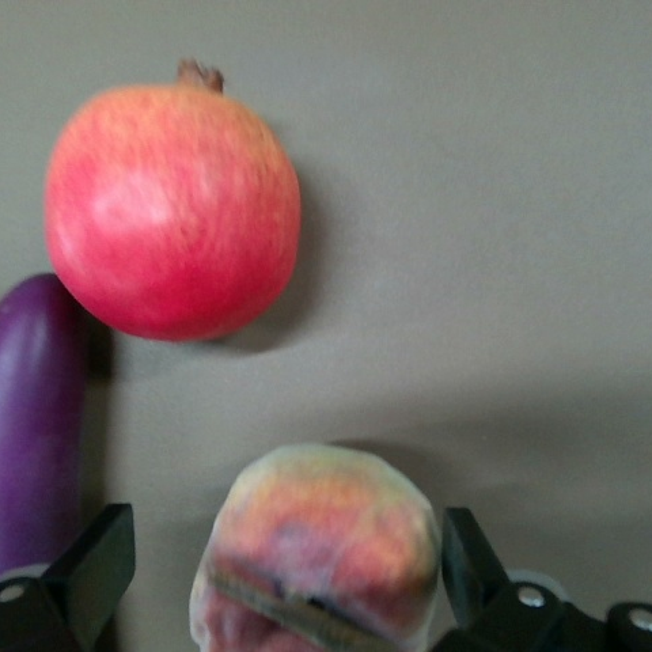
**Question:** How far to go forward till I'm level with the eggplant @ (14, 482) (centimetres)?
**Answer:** 0.7 cm

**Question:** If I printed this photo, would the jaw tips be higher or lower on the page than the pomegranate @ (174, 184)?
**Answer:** Lower

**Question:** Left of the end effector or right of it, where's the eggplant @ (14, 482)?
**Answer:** Left

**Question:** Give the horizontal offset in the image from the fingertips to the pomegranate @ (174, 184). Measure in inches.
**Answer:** Left: 1.1 in

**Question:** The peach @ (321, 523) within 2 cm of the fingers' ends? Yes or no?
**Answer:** No

